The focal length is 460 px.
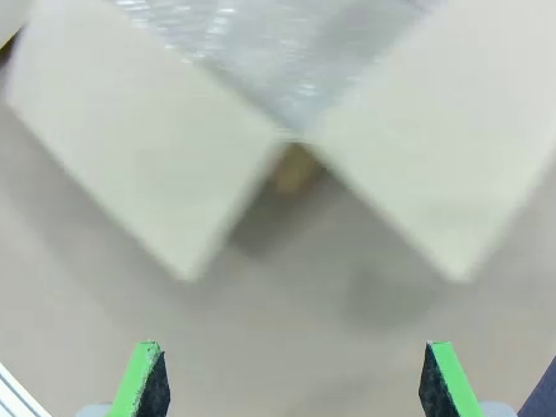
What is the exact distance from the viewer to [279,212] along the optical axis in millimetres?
421

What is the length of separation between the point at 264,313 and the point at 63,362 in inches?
7.80

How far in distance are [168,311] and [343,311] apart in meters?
0.160

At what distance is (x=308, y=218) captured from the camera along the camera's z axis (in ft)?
1.384

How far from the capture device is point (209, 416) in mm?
383

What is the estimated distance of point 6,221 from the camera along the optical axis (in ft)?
1.308

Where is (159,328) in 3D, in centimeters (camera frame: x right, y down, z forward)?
(-10.9, 10.6, 39.4)

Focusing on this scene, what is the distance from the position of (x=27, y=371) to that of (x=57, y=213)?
0.507 ft

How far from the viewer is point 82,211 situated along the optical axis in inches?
15.99

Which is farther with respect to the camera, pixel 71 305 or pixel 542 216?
pixel 542 216

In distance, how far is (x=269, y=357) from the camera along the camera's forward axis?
0.397m

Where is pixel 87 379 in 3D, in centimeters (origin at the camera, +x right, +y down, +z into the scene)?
(-18.1, 15.5, 38.0)

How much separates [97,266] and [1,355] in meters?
0.140

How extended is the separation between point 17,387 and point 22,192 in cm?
27.4

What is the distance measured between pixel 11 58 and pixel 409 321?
50.3 centimetres

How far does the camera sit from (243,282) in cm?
40.7

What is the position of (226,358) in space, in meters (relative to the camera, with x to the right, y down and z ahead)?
(-0.048, 0.134, 0.394)

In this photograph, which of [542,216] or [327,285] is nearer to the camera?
[327,285]

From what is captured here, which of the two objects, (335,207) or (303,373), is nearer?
(303,373)

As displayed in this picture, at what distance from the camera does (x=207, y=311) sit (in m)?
0.400

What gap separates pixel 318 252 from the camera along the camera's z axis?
0.417 meters
